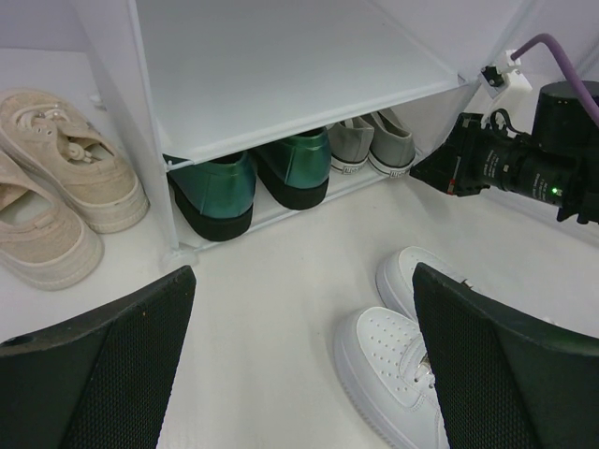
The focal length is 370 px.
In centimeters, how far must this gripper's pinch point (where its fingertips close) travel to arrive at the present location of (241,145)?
20.9

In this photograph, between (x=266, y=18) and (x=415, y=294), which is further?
(x=266, y=18)

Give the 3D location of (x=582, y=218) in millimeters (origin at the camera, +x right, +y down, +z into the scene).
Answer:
(265, -8, 346)

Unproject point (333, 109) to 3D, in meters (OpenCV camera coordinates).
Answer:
(0.030, -0.121, 0.379)

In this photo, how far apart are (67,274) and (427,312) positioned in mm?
374

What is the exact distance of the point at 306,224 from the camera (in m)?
0.485

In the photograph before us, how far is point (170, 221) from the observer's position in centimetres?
34.0

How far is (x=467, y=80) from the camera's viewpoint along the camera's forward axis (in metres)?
0.466

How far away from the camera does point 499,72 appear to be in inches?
15.65

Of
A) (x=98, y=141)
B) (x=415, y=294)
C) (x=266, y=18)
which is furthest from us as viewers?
(x=266, y=18)

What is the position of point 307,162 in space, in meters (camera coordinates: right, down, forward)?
(0.003, -0.074, 0.424)

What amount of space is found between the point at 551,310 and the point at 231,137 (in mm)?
459

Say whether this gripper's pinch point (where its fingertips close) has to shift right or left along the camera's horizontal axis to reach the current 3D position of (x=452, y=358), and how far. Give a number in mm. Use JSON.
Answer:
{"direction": "right", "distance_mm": 46}

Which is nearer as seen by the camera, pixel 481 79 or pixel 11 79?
pixel 481 79

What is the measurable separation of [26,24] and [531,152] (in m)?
0.739

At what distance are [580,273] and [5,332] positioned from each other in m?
0.708

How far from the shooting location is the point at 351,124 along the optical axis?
497 millimetres

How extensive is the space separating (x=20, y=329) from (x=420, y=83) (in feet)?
1.659

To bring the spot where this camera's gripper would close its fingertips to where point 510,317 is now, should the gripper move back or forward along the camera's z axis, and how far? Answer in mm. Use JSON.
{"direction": "back", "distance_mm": 60}

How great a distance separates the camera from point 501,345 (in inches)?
3.18

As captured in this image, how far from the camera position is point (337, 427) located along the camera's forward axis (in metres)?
0.353

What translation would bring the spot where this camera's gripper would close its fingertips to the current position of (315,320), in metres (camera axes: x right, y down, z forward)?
(0.014, 0.086, 0.263)

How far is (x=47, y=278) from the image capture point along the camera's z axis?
0.363 meters

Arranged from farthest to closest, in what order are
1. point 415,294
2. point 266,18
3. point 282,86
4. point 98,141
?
point 266,18, point 98,141, point 282,86, point 415,294

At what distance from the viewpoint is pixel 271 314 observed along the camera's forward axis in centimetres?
40.7

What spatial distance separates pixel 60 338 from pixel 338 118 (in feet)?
1.117

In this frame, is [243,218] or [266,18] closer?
[243,218]
